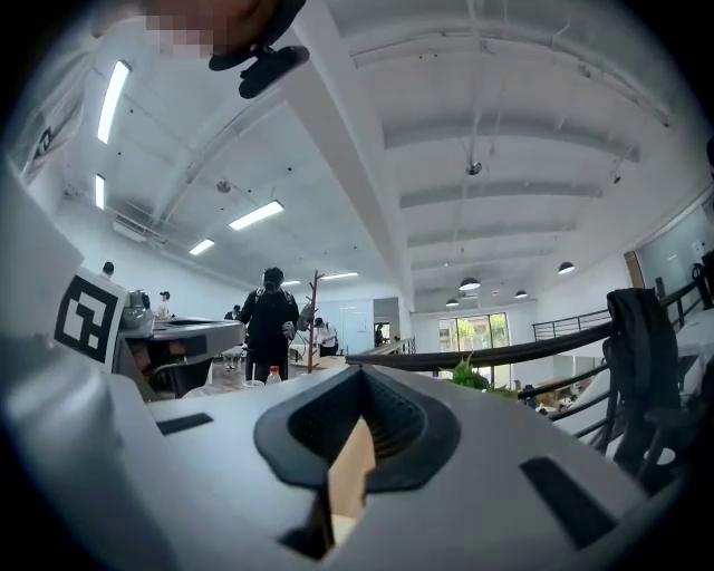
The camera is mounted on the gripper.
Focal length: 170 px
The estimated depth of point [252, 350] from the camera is 5 feet.
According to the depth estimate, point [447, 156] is 8 feet from the camera.
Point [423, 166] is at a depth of 8 feet.
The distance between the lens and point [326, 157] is 3 feet.
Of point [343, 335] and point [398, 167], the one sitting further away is point [343, 335].
